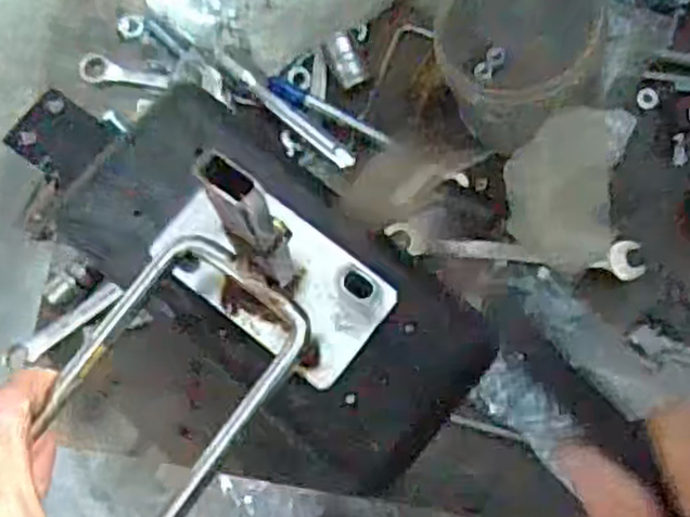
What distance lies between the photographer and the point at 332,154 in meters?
0.522

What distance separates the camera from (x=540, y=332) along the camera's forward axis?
50.1 centimetres

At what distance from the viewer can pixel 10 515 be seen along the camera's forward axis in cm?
28.8

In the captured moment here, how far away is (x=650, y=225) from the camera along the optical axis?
53.4cm

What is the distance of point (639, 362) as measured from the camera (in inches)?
19.63

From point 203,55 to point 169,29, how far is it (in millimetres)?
33

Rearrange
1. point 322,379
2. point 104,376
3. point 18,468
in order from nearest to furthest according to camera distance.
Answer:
point 18,468, point 322,379, point 104,376

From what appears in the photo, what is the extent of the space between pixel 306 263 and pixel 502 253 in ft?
0.572

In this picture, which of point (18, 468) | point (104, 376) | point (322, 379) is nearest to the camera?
point (18, 468)

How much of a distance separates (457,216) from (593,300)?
105 mm

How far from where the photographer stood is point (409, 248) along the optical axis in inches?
20.50

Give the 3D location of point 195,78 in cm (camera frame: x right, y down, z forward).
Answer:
(-10.0, -12.0, 53.1)

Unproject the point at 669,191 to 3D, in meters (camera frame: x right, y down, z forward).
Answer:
(0.223, -0.046, 0.540)

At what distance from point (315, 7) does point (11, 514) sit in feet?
1.276

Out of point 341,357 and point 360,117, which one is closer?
point 341,357

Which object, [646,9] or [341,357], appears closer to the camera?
[341,357]

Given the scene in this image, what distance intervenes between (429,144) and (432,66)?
57mm

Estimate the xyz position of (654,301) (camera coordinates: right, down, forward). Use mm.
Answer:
(206, 29, 522)

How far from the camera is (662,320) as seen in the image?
20.38 inches

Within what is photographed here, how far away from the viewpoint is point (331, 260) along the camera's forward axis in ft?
1.290

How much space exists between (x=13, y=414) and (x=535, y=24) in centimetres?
41.2

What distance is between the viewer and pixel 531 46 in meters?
0.541
